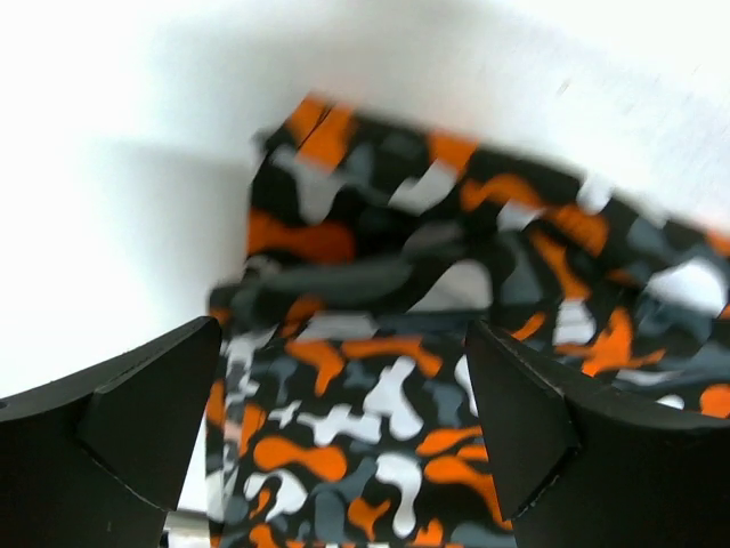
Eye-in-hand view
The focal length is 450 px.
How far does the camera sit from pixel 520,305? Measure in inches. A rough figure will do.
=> 7 in
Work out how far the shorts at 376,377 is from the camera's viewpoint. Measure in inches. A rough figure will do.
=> 9 in
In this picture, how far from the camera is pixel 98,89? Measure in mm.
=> 149 mm
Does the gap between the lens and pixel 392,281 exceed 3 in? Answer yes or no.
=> Yes
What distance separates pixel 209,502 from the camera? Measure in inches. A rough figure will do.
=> 11 in
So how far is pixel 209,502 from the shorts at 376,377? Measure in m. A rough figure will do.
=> 0.16 m
